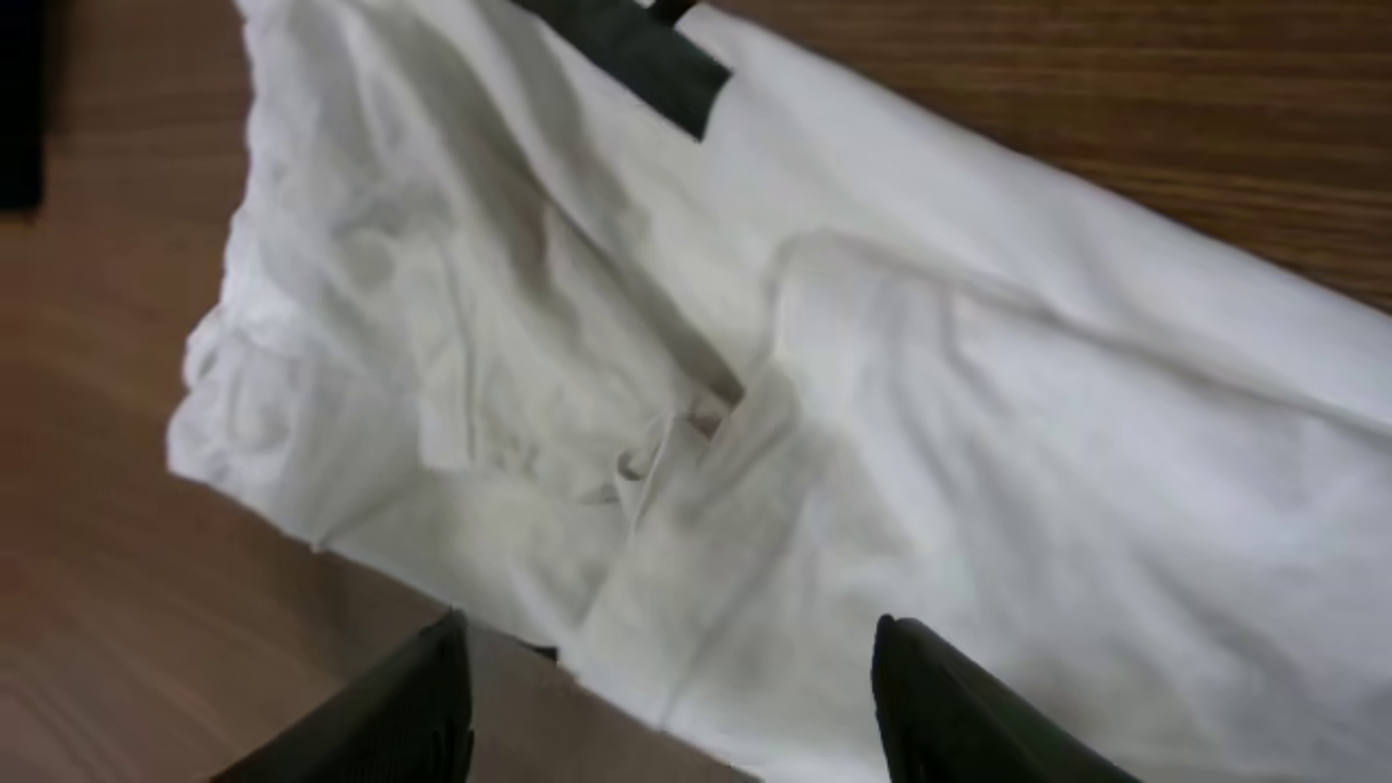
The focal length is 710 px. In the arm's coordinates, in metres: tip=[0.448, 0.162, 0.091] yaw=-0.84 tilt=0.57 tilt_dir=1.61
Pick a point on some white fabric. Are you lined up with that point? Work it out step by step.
White fabric: pixel (936, 436)
Spot straight below the gripper: (857, 499)
Error right in the image ≈ 0.018 m
Error up in the image ≈ 0.017 m
Image right, in the arm's axes = (cos(yaw), sin(yaw)) = (cos(-0.84), sin(-0.84)) = (0.667, -0.745)
Image up, in the arm's axes = (-sin(yaw), cos(yaw)) = (0.745, 0.667)
Move = error right × image right + error up × image up = 0.018 × (0.667, -0.745) + 0.017 × (0.745, 0.667) = (0.025, -0.002) m
New position = tip + move = (0.448, 0.162) + (0.025, -0.002) = (0.473, 0.160) m
Length of the move = √(0.025² + (-0.002)²) = 0.025 m
Lined up (within 0.02 m)? 0.025 ≥ 0.02, so no
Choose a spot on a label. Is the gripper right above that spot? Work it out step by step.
Label: pixel (631, 55)
Spot straight below the gripper: (857, 499)
Error right in the image ≈ -0.067 m
Error up in the image ≈ 0.122 m
Image right, in the arm's axes = (cos(yaw), sin(yaw)) = (cos(-0.84), sin(-0.84)) = (0.667, -0.745)
Image up, in the arm's axes = (-sin(yaw), cos(yaw)) = (0.745, 0.667)
Move = error right × image right + error up × image up = -0.067 × (0.667, -0.745) + 0.122 × (0.745, 0.667) = (0.046, 0.131) m
New position = tip + move = (0.448, 0.162) + (0.046, 0.131) = (0.494, 0.293) m
Length of the move = √(0.046² + 0.131²) = 0.139 m
Lined up (within 0.02 m)? 0.139 ≥ 0.02, so no
